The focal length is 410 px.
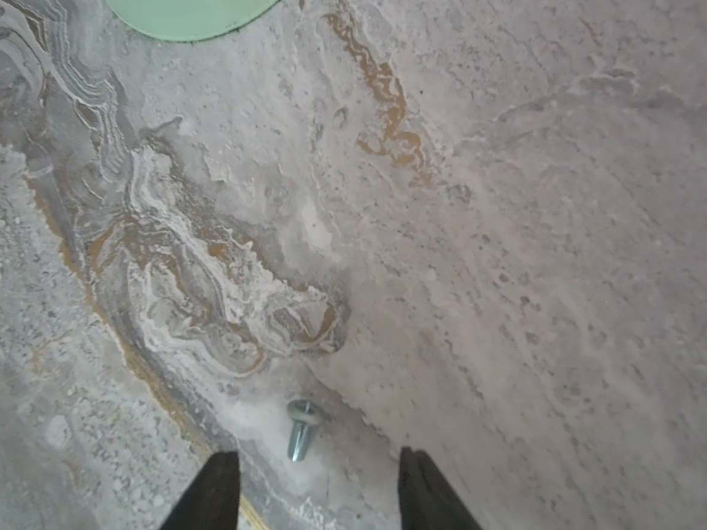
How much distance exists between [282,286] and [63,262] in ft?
0.292

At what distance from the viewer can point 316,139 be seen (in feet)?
0.462

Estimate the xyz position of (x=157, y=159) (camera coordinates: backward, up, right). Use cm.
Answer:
(-14.9, 3.8, -7.6)

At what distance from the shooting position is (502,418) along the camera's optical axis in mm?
123

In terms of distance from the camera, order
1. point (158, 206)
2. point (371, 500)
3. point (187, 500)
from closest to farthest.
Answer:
point (187, 500) → point (371, 500) → point (158, 206)

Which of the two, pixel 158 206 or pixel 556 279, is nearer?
pixel 556 279

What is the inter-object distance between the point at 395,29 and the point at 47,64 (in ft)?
0.488

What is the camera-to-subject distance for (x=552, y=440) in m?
0.121

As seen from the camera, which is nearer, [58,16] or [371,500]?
[371,500]

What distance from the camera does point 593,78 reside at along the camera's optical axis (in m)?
0.131

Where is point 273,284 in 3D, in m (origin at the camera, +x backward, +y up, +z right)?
(-0.137, -0.006, -0.028)

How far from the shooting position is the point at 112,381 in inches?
5.53

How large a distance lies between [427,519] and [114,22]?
0.649 feet

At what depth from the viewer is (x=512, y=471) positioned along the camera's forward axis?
0.398 feet

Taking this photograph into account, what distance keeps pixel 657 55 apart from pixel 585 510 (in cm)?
12.6

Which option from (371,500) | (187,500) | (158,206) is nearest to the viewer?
(187,500)

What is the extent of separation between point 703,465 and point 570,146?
87 mm

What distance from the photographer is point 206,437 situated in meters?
0.134

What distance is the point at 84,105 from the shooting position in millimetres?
156

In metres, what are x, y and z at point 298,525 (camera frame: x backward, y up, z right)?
(-0.127, -0.074, -0.017)

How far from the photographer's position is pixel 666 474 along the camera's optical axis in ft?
0.383

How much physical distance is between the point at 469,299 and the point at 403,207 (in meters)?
0.034

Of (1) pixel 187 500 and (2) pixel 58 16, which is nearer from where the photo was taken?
(1) pixel 187 500
